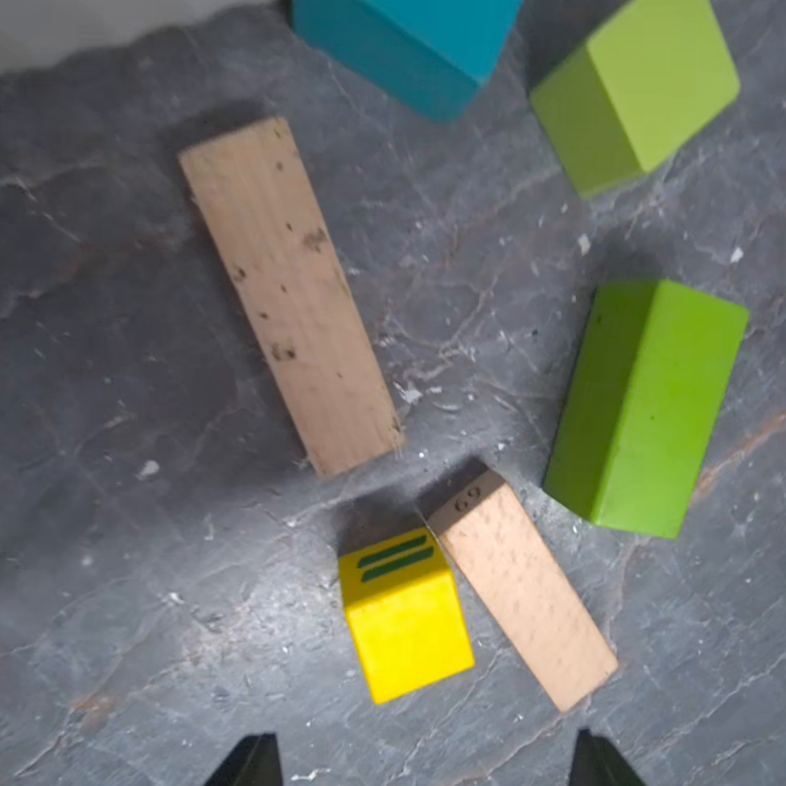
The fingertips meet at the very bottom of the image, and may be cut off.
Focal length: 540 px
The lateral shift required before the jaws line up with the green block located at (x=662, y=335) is 6.0 cm to the right.
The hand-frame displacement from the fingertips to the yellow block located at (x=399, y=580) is 0.5 cm to the left, 0.3 cm up and 4.6 cm forward.
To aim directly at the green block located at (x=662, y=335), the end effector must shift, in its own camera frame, up.
